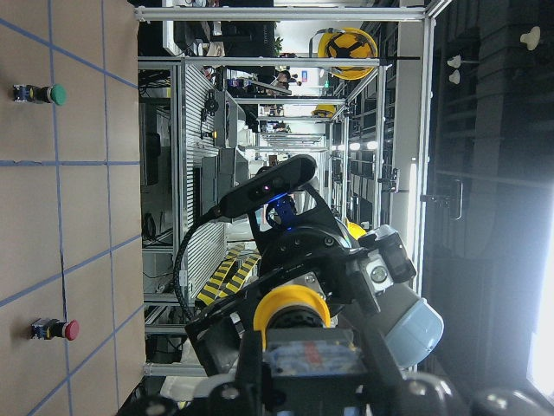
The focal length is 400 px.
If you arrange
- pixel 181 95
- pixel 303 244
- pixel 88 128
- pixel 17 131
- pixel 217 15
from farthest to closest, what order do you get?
pixel 181 95 > pixel 217 15 > pixel 88 128 > pixel 17 131 > pixel 303 244

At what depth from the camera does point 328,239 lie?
0.304 meters

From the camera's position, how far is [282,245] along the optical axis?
0.306 metres

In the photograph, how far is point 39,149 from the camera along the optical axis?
790 mm

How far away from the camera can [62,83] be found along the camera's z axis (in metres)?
0.865

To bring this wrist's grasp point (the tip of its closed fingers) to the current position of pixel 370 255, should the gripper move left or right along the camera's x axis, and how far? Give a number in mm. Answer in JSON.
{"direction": "right", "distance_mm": 39}

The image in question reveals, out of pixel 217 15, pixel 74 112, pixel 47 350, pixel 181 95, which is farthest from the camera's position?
pixel 181 95

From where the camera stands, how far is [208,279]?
248.6 cm

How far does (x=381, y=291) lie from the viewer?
22.8 cm

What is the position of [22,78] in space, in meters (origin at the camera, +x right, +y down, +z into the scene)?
(-0.472, -0.240, 0.733)

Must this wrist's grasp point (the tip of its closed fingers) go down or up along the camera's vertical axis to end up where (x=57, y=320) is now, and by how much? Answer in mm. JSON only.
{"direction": "down", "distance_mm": 167}

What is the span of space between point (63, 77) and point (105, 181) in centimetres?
29.5

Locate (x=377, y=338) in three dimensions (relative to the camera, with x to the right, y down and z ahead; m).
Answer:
(0.036, 0.047, 0.147)

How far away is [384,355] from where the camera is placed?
0.133 m

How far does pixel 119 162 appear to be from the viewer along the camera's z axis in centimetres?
116.6

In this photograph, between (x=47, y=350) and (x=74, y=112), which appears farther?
(x=74, y=112)

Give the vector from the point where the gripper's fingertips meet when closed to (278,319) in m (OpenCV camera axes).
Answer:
(-0.013, -0.007, 0.025)

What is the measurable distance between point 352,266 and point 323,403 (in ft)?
0.324

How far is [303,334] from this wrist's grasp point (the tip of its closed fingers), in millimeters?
8

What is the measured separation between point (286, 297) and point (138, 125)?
4.039 feet

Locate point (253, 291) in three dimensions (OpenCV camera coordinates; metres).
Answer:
(-0.018, 0.055, 0.269)

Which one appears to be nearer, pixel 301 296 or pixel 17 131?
pixel 301 296

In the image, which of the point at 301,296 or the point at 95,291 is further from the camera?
the point at 95,291

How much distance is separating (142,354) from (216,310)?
4.141 feet

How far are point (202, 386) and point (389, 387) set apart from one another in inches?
2.17

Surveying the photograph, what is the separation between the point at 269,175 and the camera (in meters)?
0.324

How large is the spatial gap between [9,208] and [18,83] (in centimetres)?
22.6
